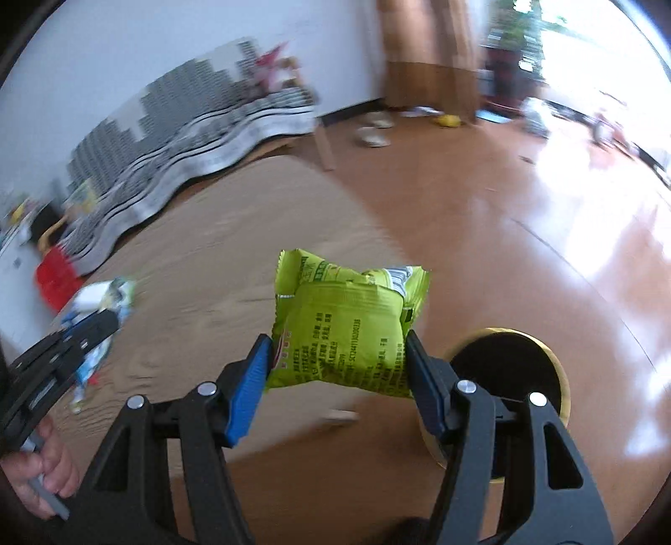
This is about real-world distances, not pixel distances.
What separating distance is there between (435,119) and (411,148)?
54.7cm

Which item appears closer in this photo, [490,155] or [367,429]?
[367,429]

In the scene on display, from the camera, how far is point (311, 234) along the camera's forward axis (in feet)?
0.993

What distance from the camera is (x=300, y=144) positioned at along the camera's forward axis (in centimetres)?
163.7

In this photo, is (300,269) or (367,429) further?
(367,429)

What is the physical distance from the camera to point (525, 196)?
84.8 cm

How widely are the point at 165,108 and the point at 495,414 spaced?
5.719 feet

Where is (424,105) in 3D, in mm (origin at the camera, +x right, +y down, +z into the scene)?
(686, -1323, 1608)

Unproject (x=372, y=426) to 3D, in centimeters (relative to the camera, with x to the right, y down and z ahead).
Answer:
(8.2, 35.0, 51.8)

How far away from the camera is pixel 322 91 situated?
1585 millimetres

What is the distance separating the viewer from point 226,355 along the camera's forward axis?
0.225 m

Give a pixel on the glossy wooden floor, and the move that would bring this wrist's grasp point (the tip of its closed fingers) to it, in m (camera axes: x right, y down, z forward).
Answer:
(545, 235), offset (0.767, -0.183, 0.577)

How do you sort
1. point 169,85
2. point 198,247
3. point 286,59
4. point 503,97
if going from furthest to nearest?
point 503,97, point 169,85, point 286,59, point 198,247

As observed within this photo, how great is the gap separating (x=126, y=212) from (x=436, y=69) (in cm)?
204.4

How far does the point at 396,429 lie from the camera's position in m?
0.501

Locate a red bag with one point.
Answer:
(55, 277)

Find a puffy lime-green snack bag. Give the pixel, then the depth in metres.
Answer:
(344, 331), 0.097 metres

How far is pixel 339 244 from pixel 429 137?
4.623 ft

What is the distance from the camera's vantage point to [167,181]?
2.815 feet

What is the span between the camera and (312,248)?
28.7 cm
